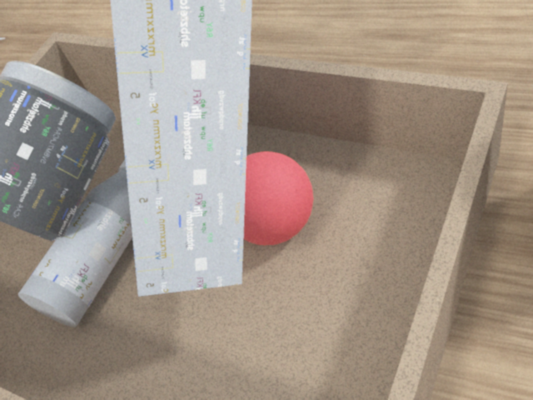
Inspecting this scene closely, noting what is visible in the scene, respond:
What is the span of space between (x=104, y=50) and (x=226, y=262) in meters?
0.27

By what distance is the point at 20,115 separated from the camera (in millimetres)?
374

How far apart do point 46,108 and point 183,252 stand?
0.458 feet

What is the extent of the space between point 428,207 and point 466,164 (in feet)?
0.26

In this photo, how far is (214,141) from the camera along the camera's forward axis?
292 mm

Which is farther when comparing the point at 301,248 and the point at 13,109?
the point at 301,248

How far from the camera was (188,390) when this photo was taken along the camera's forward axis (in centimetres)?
38.4

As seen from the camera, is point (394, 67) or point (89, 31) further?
point (89, 31)

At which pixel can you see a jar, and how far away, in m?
(47, 147), 0.378 m

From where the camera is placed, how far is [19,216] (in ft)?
1.22

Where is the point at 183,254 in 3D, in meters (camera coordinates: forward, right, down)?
(0.327, -0.046, 0.030)

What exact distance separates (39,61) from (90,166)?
0.17 m

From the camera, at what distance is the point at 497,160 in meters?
0.43

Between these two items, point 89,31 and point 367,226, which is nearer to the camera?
point 367,226

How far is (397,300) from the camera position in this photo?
387 mm

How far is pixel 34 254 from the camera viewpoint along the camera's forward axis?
0.49 meters

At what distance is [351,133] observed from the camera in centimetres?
47.1

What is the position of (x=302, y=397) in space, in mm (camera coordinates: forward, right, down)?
(364, 22, 122)
